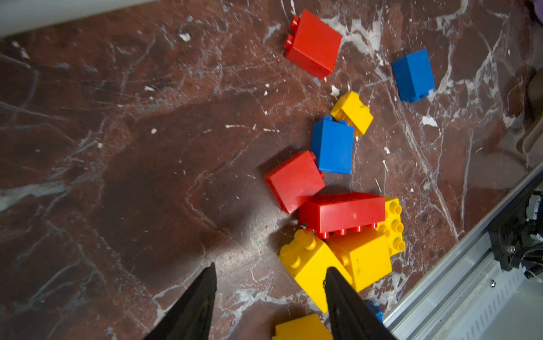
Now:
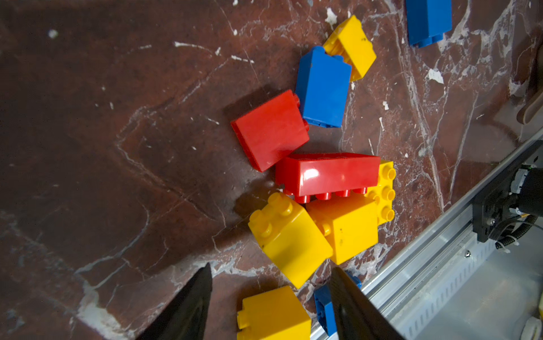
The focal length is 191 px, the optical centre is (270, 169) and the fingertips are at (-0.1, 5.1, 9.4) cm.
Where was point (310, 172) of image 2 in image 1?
[327, 213]
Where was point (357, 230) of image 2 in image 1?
[371, 260]
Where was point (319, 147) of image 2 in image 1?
[333, 189]
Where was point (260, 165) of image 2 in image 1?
[288, 209]
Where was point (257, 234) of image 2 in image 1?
[287, 266]
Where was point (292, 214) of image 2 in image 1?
[315, 248]
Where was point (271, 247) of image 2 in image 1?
[300, 276]
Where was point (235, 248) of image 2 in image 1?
[268, 278]
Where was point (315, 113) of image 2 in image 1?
[328, 166]
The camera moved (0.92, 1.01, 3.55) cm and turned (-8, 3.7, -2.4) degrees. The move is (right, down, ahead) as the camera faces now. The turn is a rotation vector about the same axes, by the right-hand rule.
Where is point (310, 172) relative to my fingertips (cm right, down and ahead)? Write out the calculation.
Match in image 1: (327, 213)
Lens distortion: small, but non-square pixels can throw off triangulation
Estimated depth ~ 10.7 cm
Right of the camera = (x - centre x) * depth / focal length = (310 - 270) * 10.7 / 191 = 2.2 cm
Down from the camera = (y - centre y) * depth / focal length = (172 - 169) * 10.7 / 191 = 0.2 cm
Offset = (right, down, depth) - fingertips = (2.2, 0.2, 10.7) - (-0.1, 5.1, 9.4) = (2.3, -4.9, 1.3) cm
Between the fingers? no
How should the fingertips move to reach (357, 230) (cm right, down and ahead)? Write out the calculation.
Match in image 1: (371, 260)
Lens distortion: small
Corrected for the turn = (371, 260) rotated by (8, -3.7, 2.4) degrees = (348, 230)
Disparity in x = 348 - 357 = -9 px, too small to triangulate
Estimated depth ~ 12.9 cm
Right of the camera ~ 5.9 cm
Down from the camera ~ 3.9 cm
Offset = (right, down, depth) - fingertips = (5.9, 3.9, 12.9) - (-0.1, 5.1, 9.4) = (6.0, -1.2, 3.5) cm
Between the fingers? no
